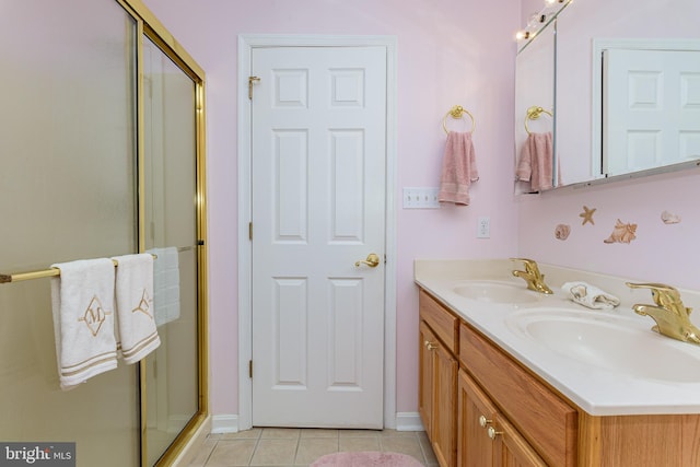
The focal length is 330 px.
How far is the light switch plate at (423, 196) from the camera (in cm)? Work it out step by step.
Edge pixels: (402, 198), (438, 198)
Physical size ≈ 20.2 cm
Size in the image = 438 − 402 = 36 px
Distance from the camera = focal length × physical size / size in the image = 330 × 20.2 / 36 = 185.2 cm
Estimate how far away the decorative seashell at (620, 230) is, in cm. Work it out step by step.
Edge pixels: (605, 238), (635, 238)
Physical size ≈ 11.3 cm
Size in the image = 635 − 605 = 30 px
Distance from the camera = focal length × physical size / size in the image = 330 × 11.3 / 30 = 124.3 cm
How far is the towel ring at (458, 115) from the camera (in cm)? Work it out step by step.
Edge pixels: (442, 121), (475, 121)
Physical size ≈ 18.5 cm
Size in the image = 475 − 442 = 33 px
Distance from the camera = focal length × physical size / size in the image = 330 × 18.5 / 33 = 185.0 cm
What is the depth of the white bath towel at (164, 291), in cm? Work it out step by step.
Edge pixels: (163, 248), (170, 322)
Physical size ≈ 33.9 cm
Size in the image = √((170 − 163)² + (322 − 248)²) = 74 px
Distance from the camera = focal length × physical size / size in the image = 330 × 33.9 / 74 = 151.2 cm
